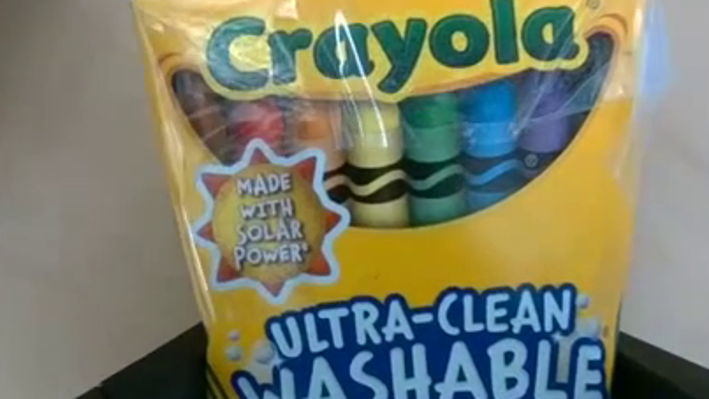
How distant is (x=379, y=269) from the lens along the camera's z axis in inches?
3.09

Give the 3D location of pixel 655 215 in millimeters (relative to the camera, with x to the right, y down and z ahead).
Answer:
(59, 3, 112)

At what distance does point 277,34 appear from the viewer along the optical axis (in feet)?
0.252

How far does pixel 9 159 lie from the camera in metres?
0.109

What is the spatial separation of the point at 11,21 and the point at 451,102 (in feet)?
0.274

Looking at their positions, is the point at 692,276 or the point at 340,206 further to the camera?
the point at 692,276

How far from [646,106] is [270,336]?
0.269ft

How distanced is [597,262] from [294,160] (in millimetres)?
45

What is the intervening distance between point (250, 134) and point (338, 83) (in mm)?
14

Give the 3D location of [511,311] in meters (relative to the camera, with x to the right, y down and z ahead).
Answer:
(0.022, 0.016, 0.079)

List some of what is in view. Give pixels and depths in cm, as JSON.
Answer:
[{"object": "crayon box", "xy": [394, 241], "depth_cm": 7.8}]

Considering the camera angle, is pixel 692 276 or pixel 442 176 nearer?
pixel 442 176

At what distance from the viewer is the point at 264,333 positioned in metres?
0.080

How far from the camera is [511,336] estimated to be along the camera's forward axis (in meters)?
0.079

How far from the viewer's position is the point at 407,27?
77mm

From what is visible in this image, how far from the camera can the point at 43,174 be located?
0.109 metres

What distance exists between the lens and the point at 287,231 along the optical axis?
7.9 cm
